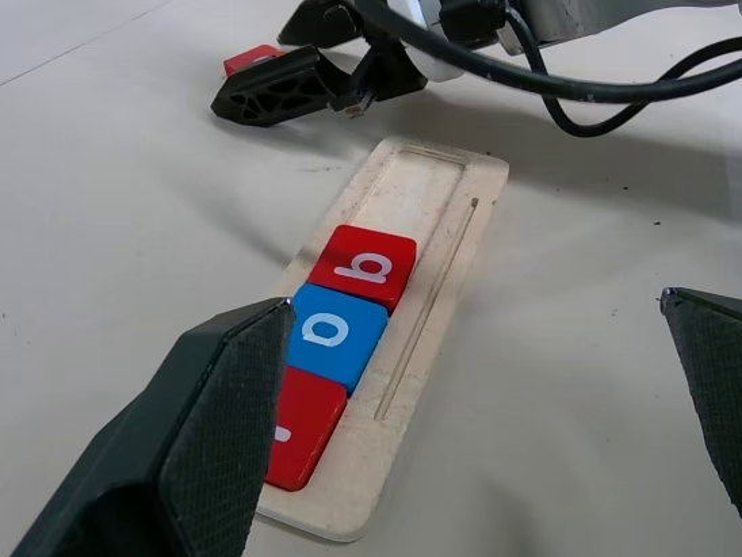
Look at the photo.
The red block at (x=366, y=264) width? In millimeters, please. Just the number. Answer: 32
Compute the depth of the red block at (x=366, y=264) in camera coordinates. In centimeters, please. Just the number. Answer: 18.6
